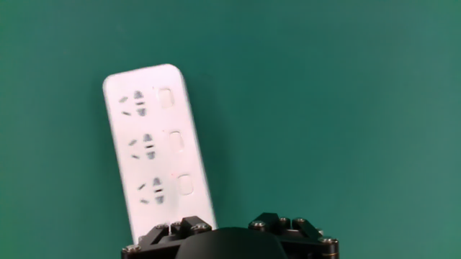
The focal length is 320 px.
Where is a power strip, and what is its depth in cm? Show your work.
Pixel: (159, 157)
Endpoints: (117, 160), (198, 144)
Size in pixels = sqrt((198 - 117)^2 + (160 - 144)^2) = 83 px
Physical size ≈ 7.7 cm
Distance = focal length * physical size / size in pixels = 320 * 7.7 / 83 = 29.7 cm
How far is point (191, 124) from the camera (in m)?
0.312
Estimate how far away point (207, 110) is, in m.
0.340
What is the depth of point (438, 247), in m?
0.327
